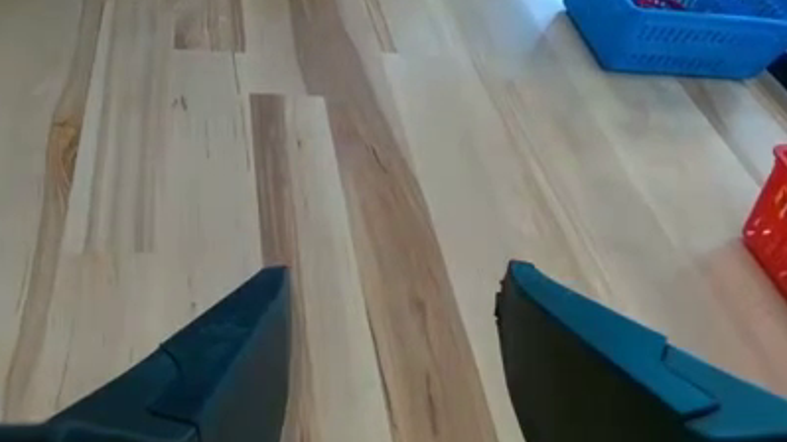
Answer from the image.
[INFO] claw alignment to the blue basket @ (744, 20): right 0.26m and up 0.01m
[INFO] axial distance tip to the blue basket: 0.34m
